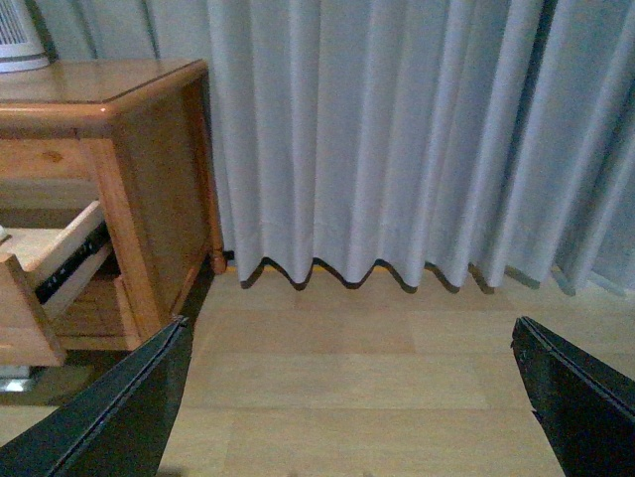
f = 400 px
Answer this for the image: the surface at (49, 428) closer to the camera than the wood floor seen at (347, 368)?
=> yes
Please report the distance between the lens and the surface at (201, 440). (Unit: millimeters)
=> 635
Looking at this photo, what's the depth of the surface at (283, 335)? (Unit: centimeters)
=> 83.5
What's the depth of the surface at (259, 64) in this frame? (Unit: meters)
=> 0.754
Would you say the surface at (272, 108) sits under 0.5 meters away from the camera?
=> no
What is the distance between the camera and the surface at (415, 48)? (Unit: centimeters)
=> 71.2
